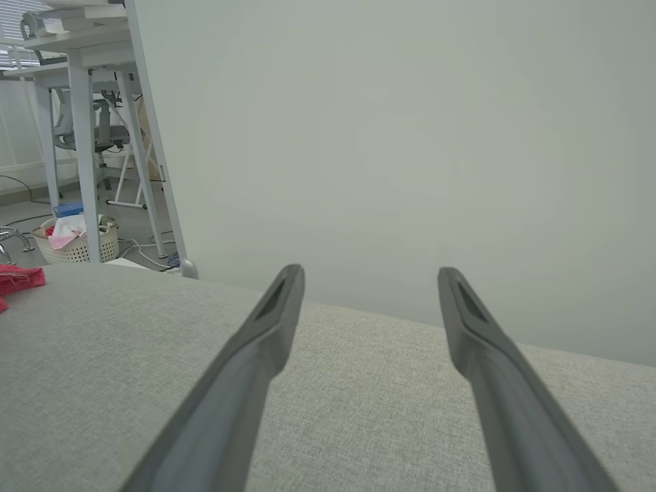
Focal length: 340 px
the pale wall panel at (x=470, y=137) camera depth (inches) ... 17
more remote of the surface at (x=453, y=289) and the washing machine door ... No washing machine door in view.
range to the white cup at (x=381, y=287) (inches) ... Not in frame.
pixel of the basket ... (x=77, y=244)
